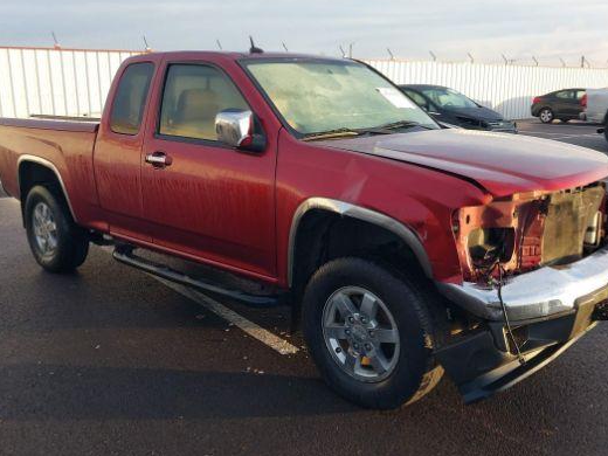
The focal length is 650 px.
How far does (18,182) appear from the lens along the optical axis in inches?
239

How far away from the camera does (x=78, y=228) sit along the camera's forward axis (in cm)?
570

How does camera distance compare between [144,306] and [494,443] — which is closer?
[494,443]

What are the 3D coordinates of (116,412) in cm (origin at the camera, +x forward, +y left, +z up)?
(348, 100, -98)

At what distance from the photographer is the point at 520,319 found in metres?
2.89

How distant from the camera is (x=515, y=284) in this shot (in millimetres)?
2954

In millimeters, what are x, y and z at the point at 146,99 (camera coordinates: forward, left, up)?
(4628, 1125, 917)

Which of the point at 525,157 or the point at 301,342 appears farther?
the point at 301,342

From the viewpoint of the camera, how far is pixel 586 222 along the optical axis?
140 inches

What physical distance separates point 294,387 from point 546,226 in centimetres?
166

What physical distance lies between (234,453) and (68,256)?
10.8 feet

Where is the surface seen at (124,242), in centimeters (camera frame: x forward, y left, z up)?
(507, 140, -11)

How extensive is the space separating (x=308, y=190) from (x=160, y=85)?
1701 mm

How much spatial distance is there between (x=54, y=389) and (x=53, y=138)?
2.46 m

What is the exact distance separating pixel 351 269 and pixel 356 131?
3.33 feet

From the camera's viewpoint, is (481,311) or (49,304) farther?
(49,304)

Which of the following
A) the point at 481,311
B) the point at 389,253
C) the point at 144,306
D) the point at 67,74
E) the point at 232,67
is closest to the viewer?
the point at 481,311

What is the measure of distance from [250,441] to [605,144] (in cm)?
1673

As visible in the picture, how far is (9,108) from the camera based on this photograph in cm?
1626

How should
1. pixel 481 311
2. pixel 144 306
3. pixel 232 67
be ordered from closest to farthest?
pixel 481 311 < pixel 232 67 < pixel 144 306

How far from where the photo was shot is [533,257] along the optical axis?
3.20 m

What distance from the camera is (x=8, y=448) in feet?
10.4

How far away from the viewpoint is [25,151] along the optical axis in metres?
5.83
